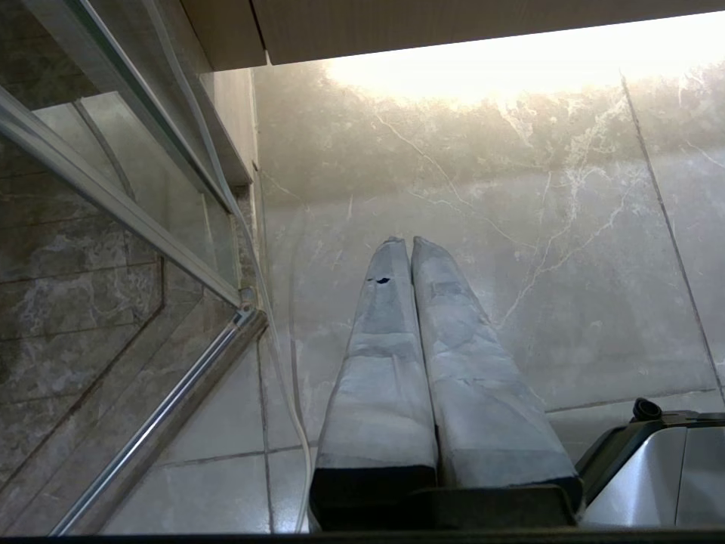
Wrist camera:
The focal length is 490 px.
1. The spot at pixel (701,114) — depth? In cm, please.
The depth is 71.1 cm.
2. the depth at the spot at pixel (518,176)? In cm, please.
Somewhere near 68.6 cm.
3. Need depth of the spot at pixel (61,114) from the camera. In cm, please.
Looks like 27.0 cm.
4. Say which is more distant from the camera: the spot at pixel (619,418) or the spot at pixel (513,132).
It's the spot at pixel (513,132).
